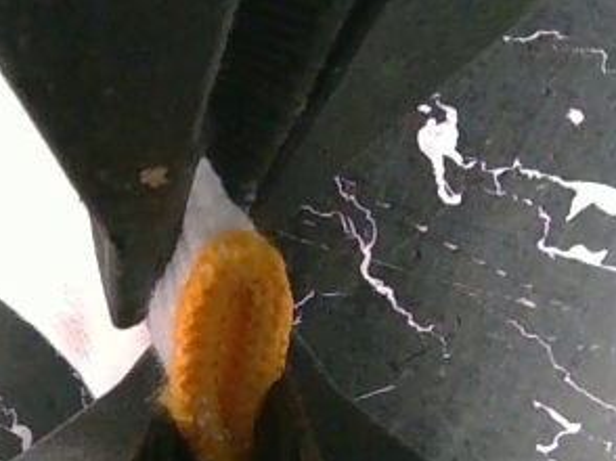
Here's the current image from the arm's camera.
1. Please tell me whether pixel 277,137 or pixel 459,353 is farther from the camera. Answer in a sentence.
Pixel 459,353 is deeper.
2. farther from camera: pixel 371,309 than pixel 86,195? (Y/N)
Y.
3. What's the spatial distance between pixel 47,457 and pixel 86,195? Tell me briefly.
0.028m or so.
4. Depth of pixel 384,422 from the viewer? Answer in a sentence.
The depth is 0.194m.
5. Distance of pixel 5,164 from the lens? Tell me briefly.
0.201m.
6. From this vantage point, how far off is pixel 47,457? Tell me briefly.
Roughly 0.083m.
